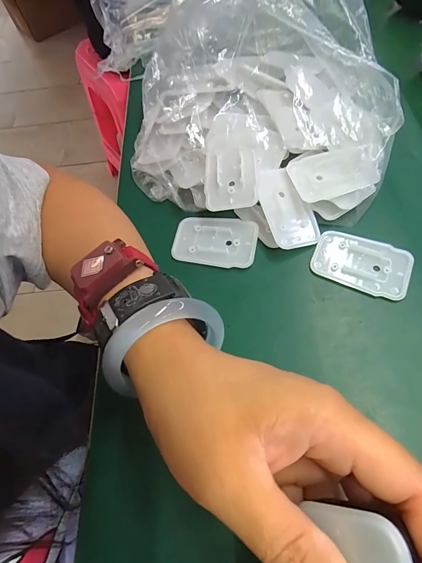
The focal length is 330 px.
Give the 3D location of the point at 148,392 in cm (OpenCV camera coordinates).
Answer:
(-2.6, 4.6, 13.9)

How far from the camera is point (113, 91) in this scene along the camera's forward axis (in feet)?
3.223

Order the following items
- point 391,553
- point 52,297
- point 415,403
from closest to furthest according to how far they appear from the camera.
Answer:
point 391,553 → point 415,403 → point 52,297

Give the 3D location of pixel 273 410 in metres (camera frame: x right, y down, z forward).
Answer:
(0.023, 0.046, 0.119)

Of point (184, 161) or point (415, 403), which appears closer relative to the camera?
point (415, 403)

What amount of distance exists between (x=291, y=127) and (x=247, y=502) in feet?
0.907

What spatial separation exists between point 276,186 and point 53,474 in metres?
0.240

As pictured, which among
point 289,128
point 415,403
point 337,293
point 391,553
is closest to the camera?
point 391,553

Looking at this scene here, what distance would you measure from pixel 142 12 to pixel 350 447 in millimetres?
551

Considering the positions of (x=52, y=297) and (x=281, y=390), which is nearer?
(x=281, y=390)

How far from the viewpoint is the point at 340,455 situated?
0.113 meters

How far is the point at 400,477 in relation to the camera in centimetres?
10.7

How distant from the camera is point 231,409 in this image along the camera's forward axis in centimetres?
12.3

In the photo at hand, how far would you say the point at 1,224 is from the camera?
205 mm

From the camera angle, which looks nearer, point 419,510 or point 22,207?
point 419,510

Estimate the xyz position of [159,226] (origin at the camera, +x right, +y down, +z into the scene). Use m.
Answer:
(-0.046, -0.049, 0.292)

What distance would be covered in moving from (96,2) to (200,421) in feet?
1.853

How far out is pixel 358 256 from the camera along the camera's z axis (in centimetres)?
24.8

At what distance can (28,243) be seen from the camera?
0.220 m

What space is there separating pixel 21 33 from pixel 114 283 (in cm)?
267.7

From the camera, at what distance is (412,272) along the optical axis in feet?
0.778

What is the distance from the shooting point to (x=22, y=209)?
221mm

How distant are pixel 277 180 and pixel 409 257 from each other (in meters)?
0.117
